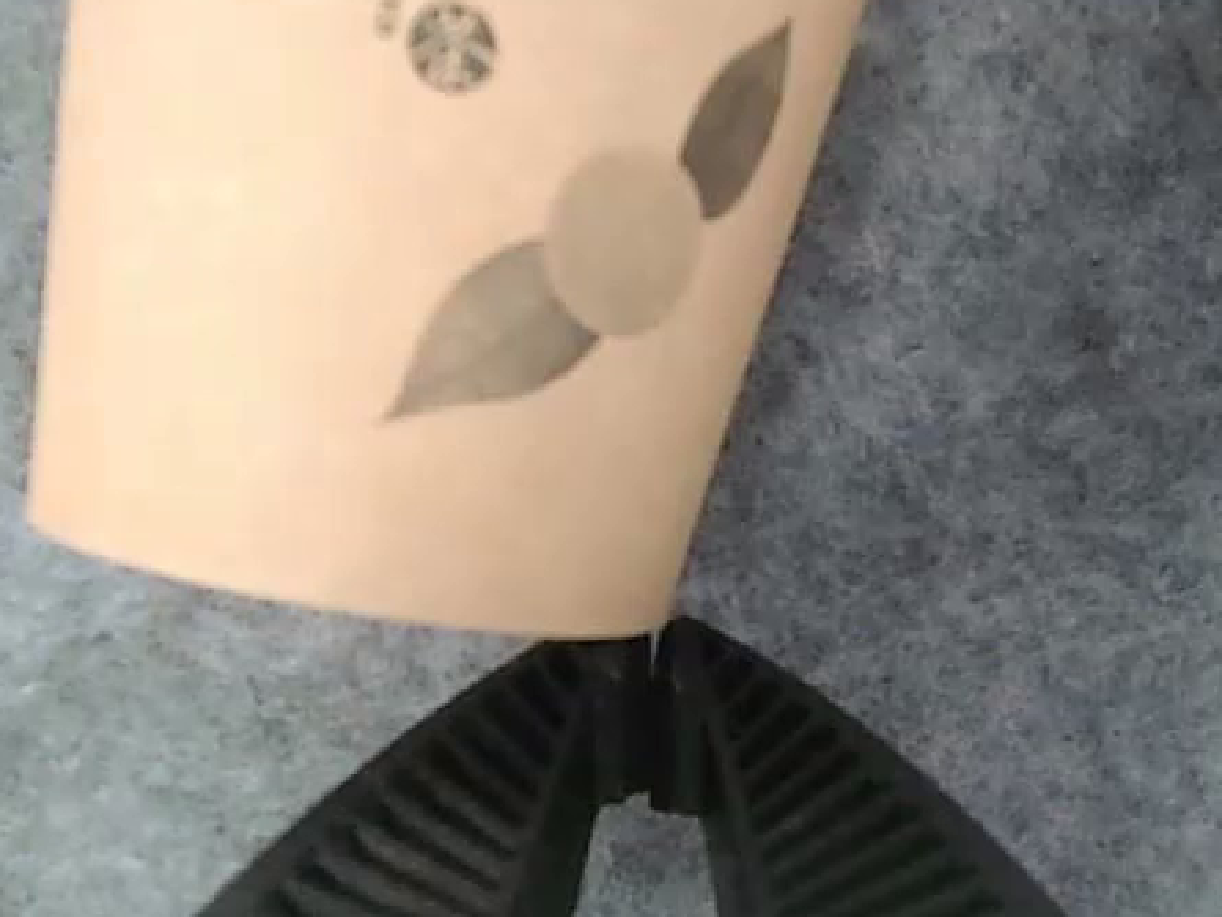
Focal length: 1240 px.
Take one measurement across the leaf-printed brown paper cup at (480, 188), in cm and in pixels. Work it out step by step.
True span ≈ 5.6 cm
Opposite edges: (60, 154), (794, 215)
Span in pixels = √((794 − 60)² + (215 − 154)²) = 737 px
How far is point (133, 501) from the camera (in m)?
0.090
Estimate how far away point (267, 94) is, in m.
0.084
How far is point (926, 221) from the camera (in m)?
0.143
